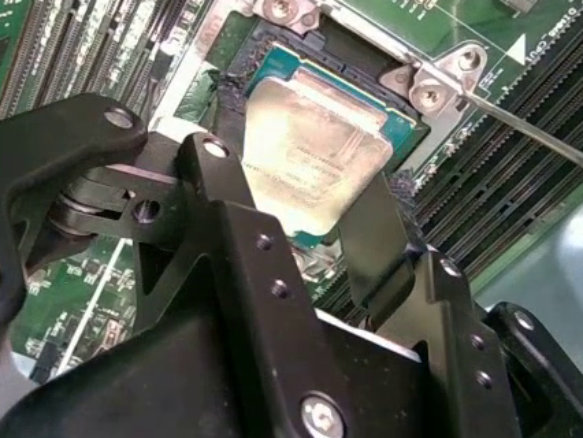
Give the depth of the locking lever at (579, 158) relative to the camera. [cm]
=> 10.8 cm
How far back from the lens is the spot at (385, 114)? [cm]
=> 14.7 cm
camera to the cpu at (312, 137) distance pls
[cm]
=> 14.5 cm
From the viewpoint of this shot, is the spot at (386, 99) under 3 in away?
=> no
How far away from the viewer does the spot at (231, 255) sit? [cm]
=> 8.0 cm
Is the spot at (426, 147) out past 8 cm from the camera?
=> yes
